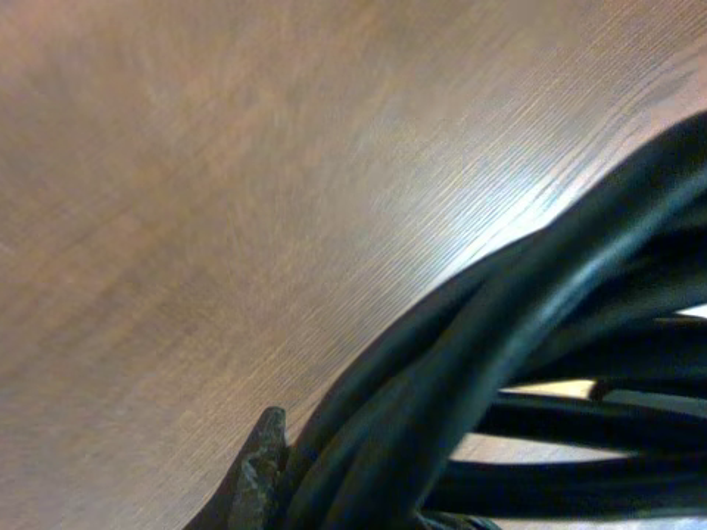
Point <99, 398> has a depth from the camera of 250 millimeters.
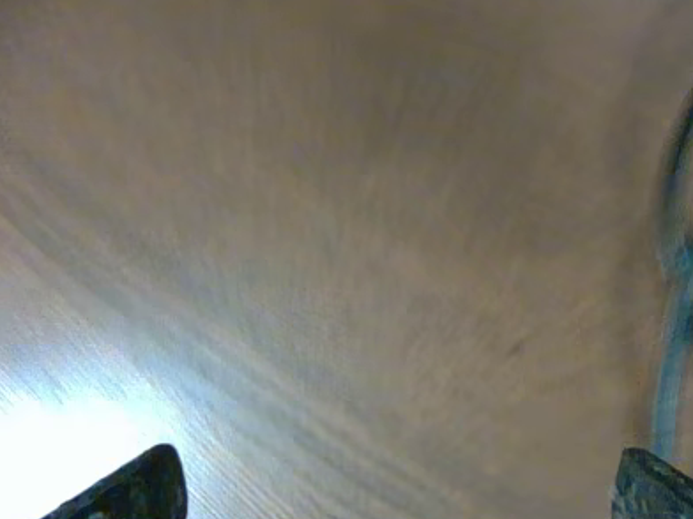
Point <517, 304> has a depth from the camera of 200 millimeters.
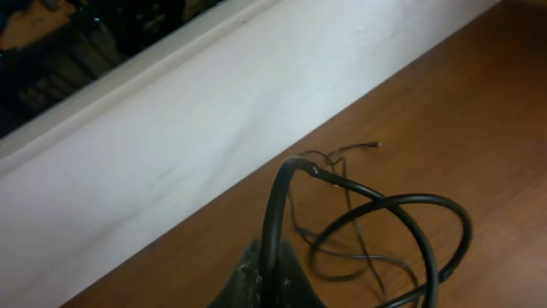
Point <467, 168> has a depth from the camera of 591 millimeters.
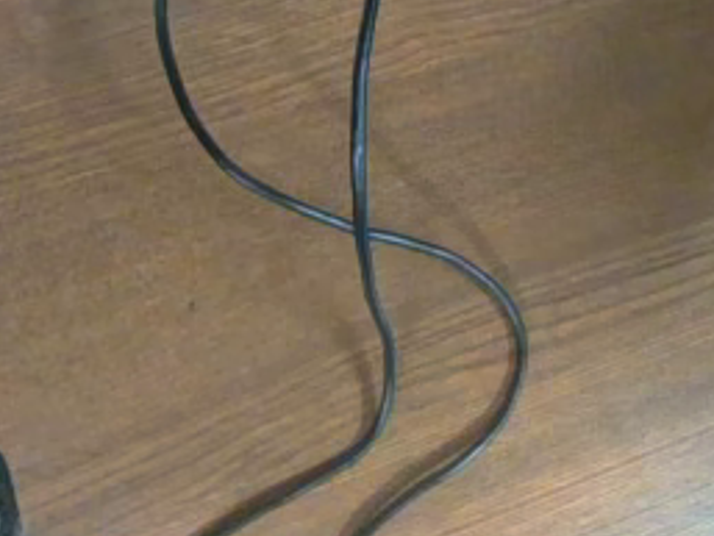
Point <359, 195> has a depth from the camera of 452 millimeters.
